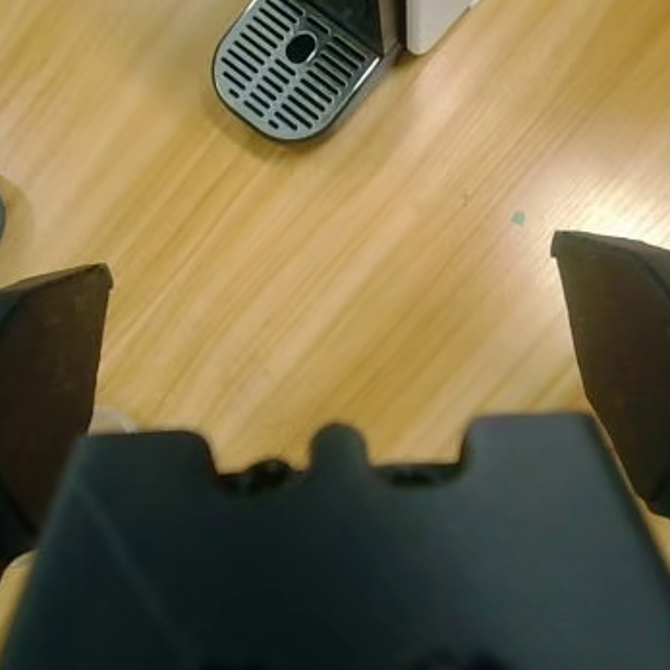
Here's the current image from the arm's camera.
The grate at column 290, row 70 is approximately 8.2 cm in width.
